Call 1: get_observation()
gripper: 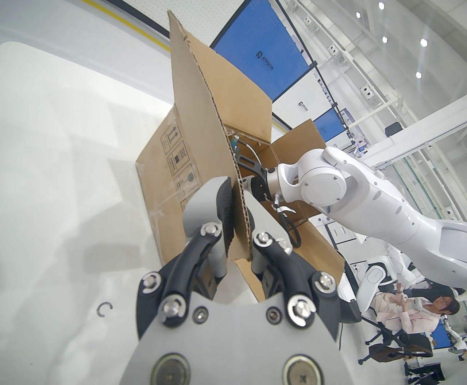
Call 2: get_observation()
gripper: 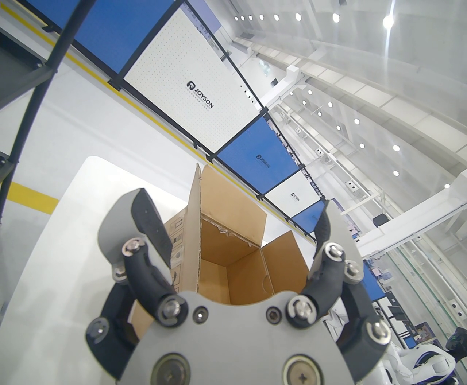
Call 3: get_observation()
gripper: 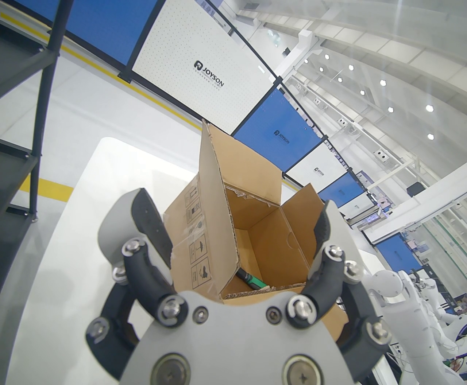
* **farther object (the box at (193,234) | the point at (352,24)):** The point at (352,24).
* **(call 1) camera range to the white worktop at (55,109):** 27.7 cm.
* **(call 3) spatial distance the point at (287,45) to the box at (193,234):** 765.7 cm.
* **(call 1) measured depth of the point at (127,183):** 31.9 cm.
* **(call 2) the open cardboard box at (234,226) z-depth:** 50.6 cm.
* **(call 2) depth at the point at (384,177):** 564.0 cm.
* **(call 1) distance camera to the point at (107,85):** 37.3 cm.
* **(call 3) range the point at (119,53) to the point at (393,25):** 581.0 cm.
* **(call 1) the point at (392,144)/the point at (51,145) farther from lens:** The point at (392,144).
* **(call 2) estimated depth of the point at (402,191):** 525.1 cm.
